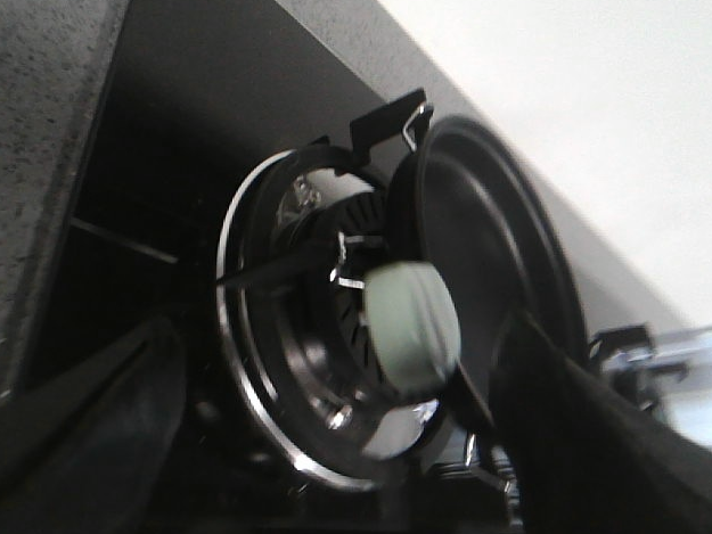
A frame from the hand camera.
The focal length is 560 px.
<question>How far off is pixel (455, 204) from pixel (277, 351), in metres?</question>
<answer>0.123</answer>
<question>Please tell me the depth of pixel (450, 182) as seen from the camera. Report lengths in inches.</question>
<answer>11.4</answer>
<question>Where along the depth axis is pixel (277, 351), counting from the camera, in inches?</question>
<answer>9.1</answer>
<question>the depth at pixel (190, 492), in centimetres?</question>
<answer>20.5</answer>
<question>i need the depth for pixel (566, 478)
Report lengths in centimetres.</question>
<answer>8.8</answer>
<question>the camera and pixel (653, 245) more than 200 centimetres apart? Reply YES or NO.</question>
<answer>NO.</answer>
